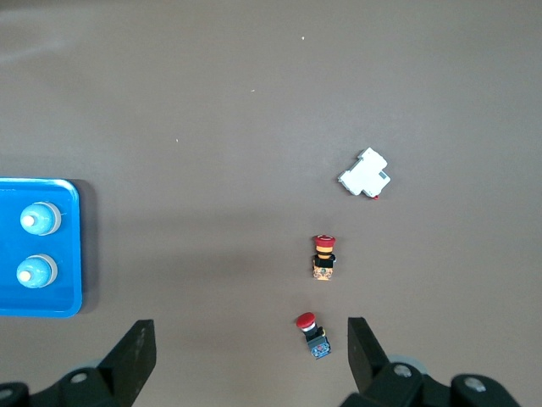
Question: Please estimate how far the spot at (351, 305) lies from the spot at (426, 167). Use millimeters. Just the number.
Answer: 290

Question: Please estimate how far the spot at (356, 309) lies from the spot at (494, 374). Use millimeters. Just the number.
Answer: 290

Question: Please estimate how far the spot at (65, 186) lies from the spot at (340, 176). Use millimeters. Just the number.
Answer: 497

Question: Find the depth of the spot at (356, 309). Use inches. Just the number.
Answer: 24.4

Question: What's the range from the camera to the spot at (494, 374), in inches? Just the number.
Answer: 24.3

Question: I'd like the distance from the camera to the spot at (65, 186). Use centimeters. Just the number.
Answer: 59.5

